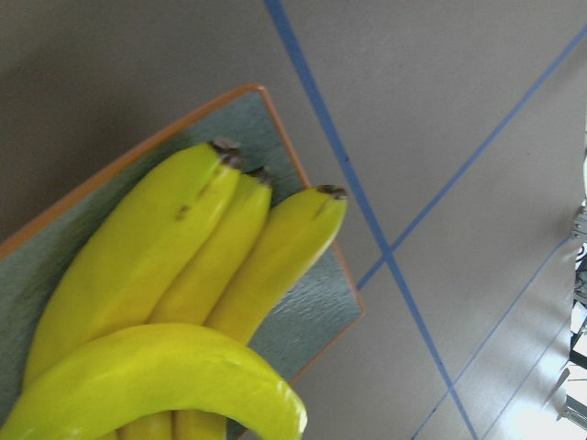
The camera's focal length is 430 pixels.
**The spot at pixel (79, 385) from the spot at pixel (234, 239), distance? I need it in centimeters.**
8.3 centimeters.

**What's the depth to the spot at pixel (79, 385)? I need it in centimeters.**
14.7 centimeters.

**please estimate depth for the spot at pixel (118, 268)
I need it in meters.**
0.168 meters.

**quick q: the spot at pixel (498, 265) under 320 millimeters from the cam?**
Nope.

